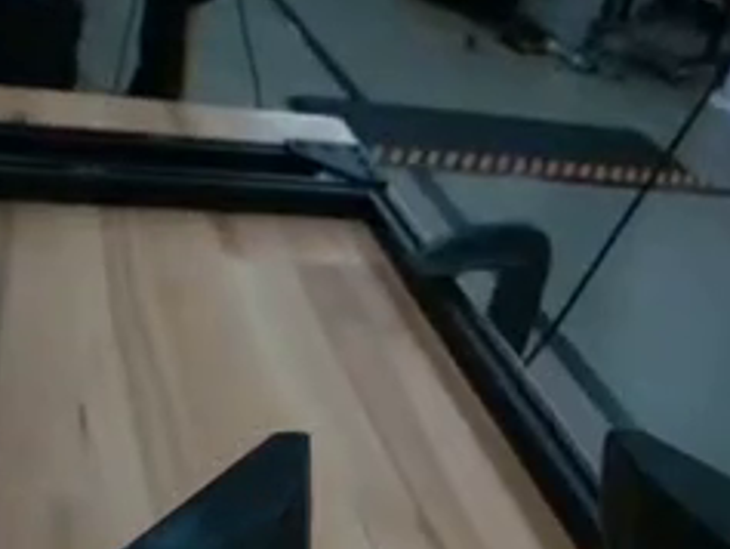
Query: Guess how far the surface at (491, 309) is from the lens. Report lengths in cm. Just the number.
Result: 62.6
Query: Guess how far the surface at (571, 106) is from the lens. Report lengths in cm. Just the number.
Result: 392.3
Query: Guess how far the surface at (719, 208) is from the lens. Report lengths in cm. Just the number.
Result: 331.8
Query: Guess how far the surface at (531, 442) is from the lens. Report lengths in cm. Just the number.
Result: 48.5
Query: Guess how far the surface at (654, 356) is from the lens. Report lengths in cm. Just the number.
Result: 235.6
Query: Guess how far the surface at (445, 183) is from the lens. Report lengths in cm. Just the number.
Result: 297.0
